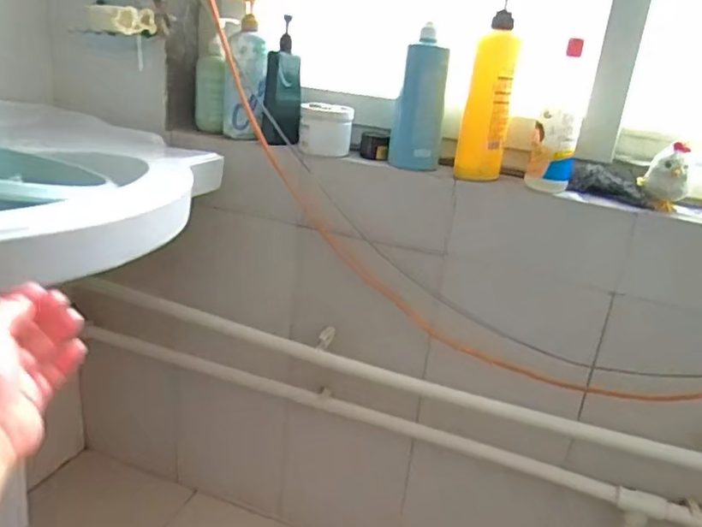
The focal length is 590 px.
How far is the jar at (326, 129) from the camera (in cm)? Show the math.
Endpoints: (299, 129), (352, 129)
Physical size ≈ 8.5 cm
Size in pixels = 352 − 299 = 53 px
Depth = focal length × physical size / size in pixels = 590 × 8.5 / 53 = 94.6 cm
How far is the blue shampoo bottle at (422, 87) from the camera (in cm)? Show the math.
Endpoints: (430, 22), (411, 170)
Physical size ≈ 22.8 cm
Size in pixels = √((430 − 411)² + (170 − 22)²) = 149 px
Depth = focal length × physical size / size in pixels = 590 × 22.8 / 149 = 90.3 cm
